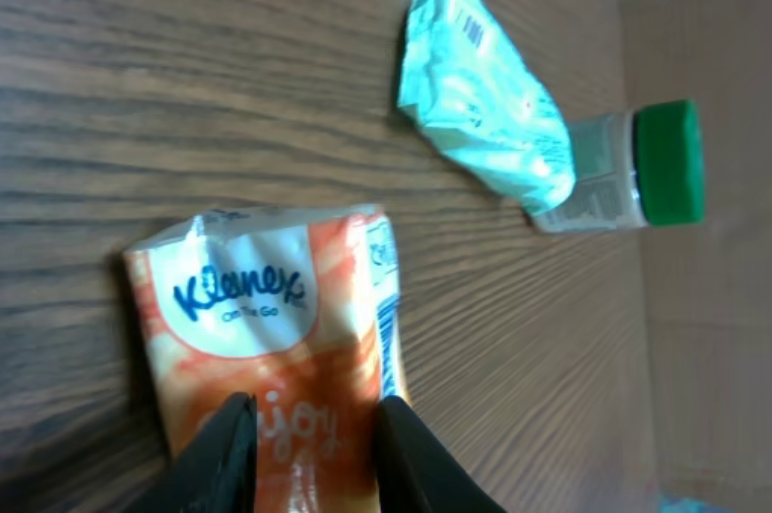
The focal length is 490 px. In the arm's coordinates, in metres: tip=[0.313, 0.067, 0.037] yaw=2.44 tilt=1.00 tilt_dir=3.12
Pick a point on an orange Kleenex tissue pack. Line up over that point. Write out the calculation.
Orange Kleenex tissue pack: pixel (263, 281)
Going straight down, the gripper lands at: (321, 419)
Error right in the image ≈ -0.008 m
Error up in the image ≈ 0.027 m
Image right, in the arm's axes = (cos(yaw), sin(yaw)) = (cos(2.44), sin(2.44)) = (-0.764, 0.645)
Image up, in the arm's axes = (-sin(yaw), cos(yaw)) = (-0.645, -0.764)
Move = error right × image right + error up × image up = -0.008 × (-0.764, 0.645) + 0.027 × (-0.645, -0.764) = (-0.011, -0.026) m
Target = tip + move = (0.313, 0.067) + (-0.011, -0.026) = (0.302, 0.041) m
Length of the move = √((-0.011)² + (-0.026)²) = 0.028 m
Lined up before moving (within 0.02 m)? 0.028 ≥ 0.02, so no
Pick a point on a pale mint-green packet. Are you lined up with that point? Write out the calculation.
Pale mint-green packet: pixel (479, 104)
Going straight down, the gripper lands at: (321, 419)
Error right in the image ≈ 0.110 m
Error up in the image ≈ 0.102 m
Image right, in the arm's axes = (cos(yaw), sin(yaw)) = (cos(2.44), sin(2.44)) = (-0.764, 0.645)
Image up, in the arm's axes = (-sin(yaw), cos(yaw)) = (-0.645, -0.764)
Move = error right × image right + error up × image up = 0.110 × (-0.764, 0.645) + 0.102 × (-0.645, -0.764) = (-0.150, -0.007) m
Target = tip + move = (0.313, 0.067) + (-0.150, -0.007) = (0.163, 0.060) m
Length of the move = √((-0.150)² + (-0.007)²) = 0.150 m
Lined up (within 0.02 m)? 0.150 ≥ 0.02, so no
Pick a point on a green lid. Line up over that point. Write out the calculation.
Green lid: pixel (670, 171)
Going straight down, the gripper lands at: (321, 419)
Error right in the image ≈ 0.210 m
Error up in the image ≈ 0.087 m
Image right, in the arm's axes = (cos(yaw), sin(yaw)) = (cos(2.44), sin(2.44)) = (-0.764, 0.645)
Image up, in the arm's axes = (-sin(yaw), cos(yaw)) = (-0.645, -0.764)
Move = error right × image right + error up × image up = 0.210 × (-0.764, 0.645) + 0.087 × (-0.645, -0.764) = (-0.217, 0.069) m
Target = tip + move = (0.313, 0.067) + (-0.217, 0.069) = (0.096, 0.136) m
Length of the move = √((-0.217)² + 0.069²) = 0.228 m
Lined up before moving (within 0.02 m)? 0.228 ≥ 0.02, so no
